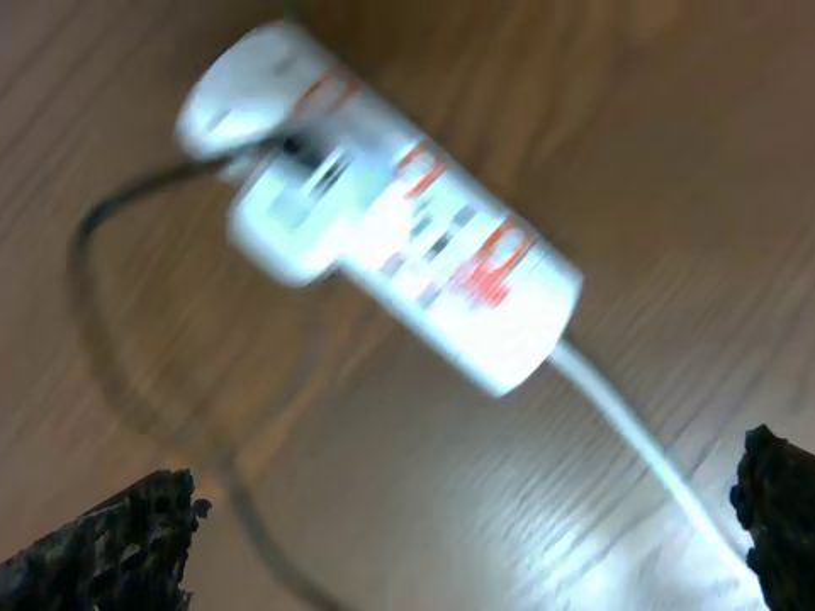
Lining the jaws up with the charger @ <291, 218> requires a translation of 6 centimeters left and 1 centimeter up.
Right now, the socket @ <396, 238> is 18 centimeters from the gripper tips.
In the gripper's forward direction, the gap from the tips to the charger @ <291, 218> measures 15 centimeters.
